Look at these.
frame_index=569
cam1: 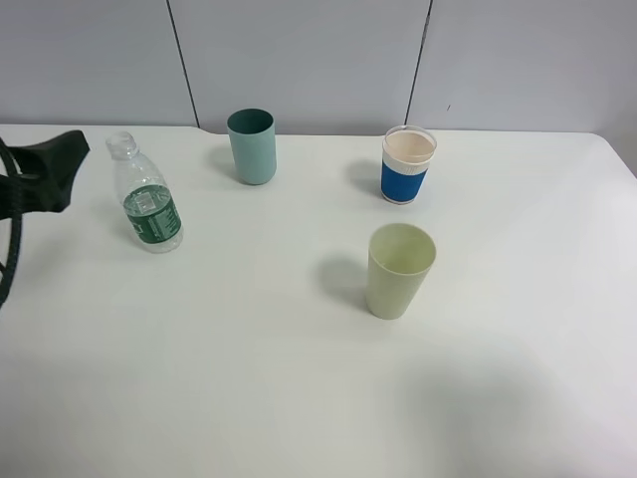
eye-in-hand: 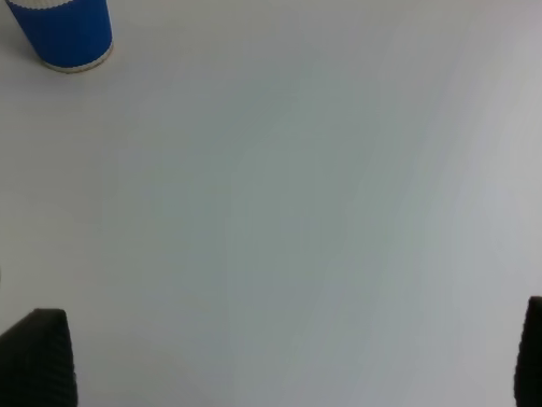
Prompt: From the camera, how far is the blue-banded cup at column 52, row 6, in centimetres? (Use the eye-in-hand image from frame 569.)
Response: Around 42.9 centimetres

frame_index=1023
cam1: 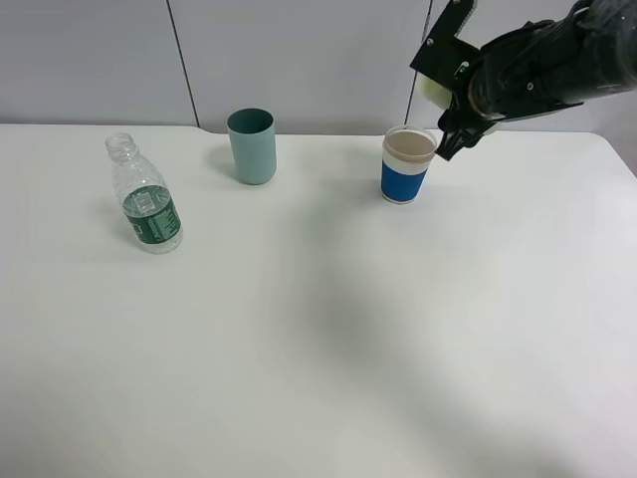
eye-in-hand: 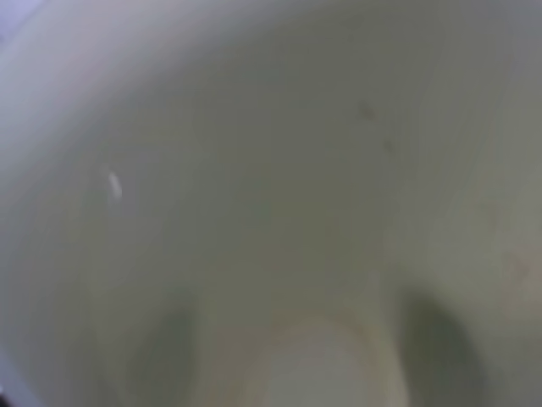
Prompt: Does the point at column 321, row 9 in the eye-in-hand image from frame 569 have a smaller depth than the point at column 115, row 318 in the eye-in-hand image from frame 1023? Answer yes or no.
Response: No

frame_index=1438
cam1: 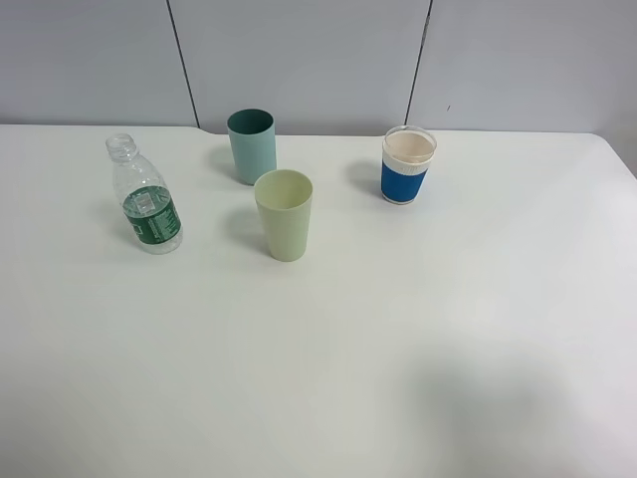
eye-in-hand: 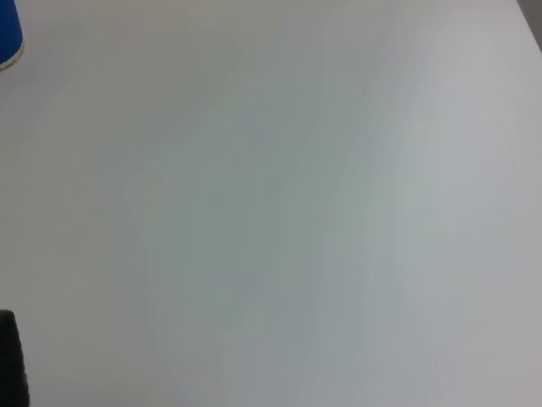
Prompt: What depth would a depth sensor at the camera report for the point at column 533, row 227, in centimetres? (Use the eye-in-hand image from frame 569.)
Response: Around 39.8 centimetres

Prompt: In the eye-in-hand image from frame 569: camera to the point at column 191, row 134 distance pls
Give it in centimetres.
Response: Around 45.3 centimetres

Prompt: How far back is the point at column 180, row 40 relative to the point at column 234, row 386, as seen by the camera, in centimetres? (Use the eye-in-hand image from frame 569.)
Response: Around 16.4 centimetres

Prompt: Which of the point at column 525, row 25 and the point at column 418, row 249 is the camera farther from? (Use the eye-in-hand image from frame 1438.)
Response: The point at column 525, row 25

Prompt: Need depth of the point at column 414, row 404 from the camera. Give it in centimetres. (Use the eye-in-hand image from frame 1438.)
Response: Around 33.8 centimetres

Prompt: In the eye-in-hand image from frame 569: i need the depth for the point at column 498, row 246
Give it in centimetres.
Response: Around 39.1 centimetres

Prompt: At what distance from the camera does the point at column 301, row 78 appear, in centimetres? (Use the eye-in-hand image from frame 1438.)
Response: Around 47.8 centimetres

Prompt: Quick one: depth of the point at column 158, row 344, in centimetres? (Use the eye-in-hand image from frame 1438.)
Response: Around 35.6 centimetres

